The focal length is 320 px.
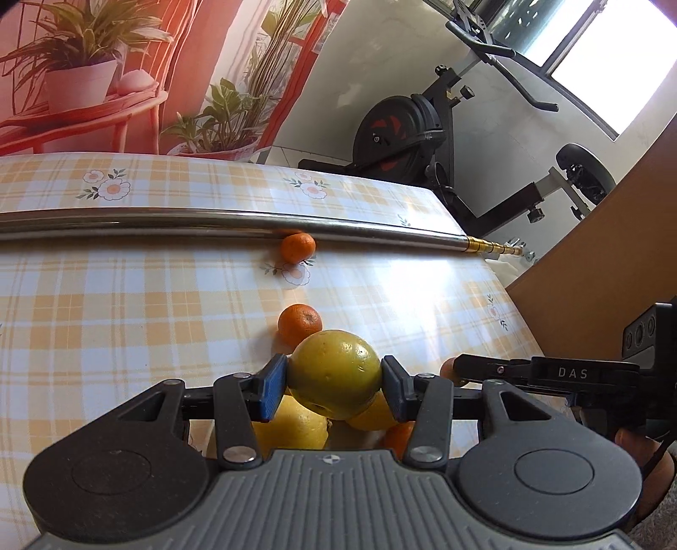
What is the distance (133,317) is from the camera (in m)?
0.215

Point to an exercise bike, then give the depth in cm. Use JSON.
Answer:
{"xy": [406, 127], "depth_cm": 112.3}

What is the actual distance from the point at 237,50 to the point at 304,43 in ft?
0.766

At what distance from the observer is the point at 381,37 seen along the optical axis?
1049mm

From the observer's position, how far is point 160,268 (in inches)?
9.91

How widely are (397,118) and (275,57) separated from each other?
65.8cm

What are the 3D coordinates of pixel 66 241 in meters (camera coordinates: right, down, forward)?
(-0.246, -0.042, 0.213)

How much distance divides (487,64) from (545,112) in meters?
0.360

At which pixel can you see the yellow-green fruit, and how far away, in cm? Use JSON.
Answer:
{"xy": [334, 370], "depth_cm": 12.8}

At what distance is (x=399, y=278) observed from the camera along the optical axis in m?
0.395

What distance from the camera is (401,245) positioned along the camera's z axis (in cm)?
42.6

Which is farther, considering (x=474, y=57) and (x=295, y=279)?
(x=474, y=57)

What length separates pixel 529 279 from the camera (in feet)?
1.723

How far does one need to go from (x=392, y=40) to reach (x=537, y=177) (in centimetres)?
85.8

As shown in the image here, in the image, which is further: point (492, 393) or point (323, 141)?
point (323, 141)

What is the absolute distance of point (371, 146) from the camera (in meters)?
1.278

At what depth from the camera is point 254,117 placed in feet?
2.613

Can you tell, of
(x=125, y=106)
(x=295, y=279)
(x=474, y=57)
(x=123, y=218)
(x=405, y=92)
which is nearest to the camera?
(x=123, y=218)

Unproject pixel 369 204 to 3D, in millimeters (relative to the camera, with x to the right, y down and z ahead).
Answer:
(56, -129, 477)
